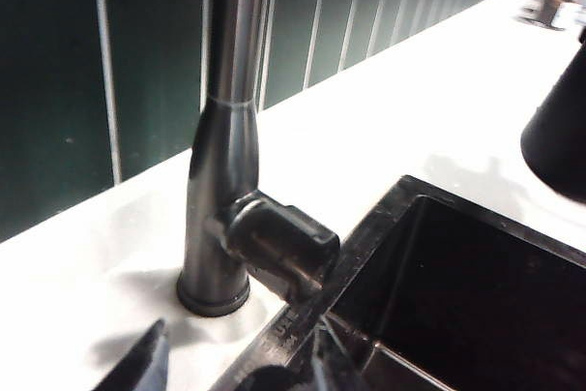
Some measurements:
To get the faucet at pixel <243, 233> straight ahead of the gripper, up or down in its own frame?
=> It's down in the gripper's frame.
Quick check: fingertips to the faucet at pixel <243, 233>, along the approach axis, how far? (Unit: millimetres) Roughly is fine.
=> That'd be 114 mm.
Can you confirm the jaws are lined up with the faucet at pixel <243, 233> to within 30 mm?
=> no
